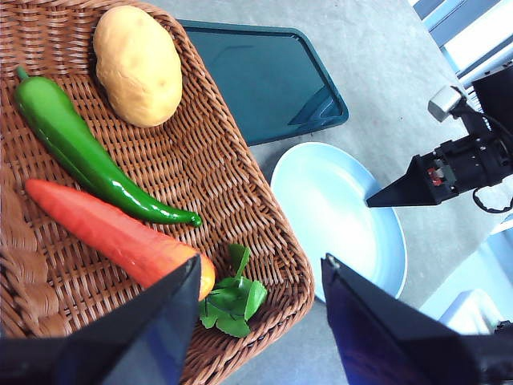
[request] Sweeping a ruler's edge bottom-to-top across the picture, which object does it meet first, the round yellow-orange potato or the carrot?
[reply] The carrot.
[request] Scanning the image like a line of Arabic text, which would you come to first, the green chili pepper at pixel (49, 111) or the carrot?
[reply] The carrot.
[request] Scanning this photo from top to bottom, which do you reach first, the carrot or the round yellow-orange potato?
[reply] The round yellow-orange potato.
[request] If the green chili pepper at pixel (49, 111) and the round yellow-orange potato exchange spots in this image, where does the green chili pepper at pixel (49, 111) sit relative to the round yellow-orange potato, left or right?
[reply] Right.
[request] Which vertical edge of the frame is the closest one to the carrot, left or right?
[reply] Left.
